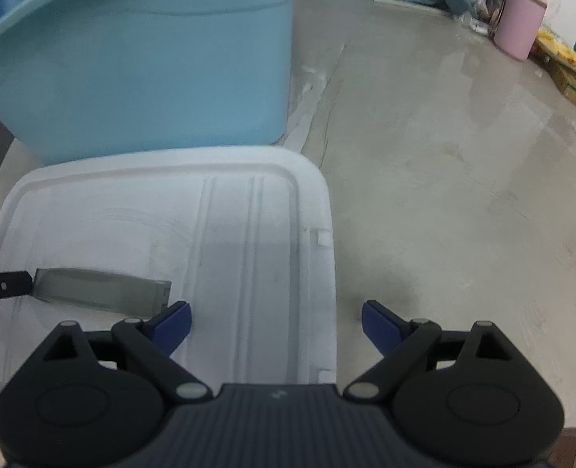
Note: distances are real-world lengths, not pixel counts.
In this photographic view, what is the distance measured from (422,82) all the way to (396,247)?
0.228 meters

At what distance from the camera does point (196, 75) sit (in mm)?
159

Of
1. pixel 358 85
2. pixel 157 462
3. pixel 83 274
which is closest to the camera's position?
pixel 157 462

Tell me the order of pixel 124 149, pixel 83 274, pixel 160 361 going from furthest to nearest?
pixel 124 149 → pixel 83 274 → pixel 160 361

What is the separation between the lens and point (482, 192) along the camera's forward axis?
0.699 feet

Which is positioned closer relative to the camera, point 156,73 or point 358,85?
point 156,73

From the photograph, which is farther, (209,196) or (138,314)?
(209,196)

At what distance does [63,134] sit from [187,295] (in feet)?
0.608

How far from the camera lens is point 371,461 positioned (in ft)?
0.119

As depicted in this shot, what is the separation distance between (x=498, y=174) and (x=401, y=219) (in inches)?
5.08

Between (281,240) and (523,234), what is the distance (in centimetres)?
20.9

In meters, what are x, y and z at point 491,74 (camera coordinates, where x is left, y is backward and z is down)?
(-0.313, -0.319, -0.242)

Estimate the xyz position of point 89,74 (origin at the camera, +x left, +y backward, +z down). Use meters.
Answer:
(0.131, -0.141, -0.107)

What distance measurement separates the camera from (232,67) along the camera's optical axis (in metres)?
0.157

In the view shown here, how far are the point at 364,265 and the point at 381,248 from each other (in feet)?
0.060

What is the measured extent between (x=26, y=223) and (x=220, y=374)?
0.755 feet

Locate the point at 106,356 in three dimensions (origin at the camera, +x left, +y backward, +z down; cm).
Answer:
(5.9, -7.6, 4.0)

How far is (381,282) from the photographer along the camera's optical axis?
0.592ft

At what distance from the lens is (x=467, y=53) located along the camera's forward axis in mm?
347

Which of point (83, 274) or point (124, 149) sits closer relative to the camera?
point (83, 274)

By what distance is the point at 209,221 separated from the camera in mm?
189

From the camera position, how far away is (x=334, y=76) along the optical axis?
29.1 cm

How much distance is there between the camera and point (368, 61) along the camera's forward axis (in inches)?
12.15
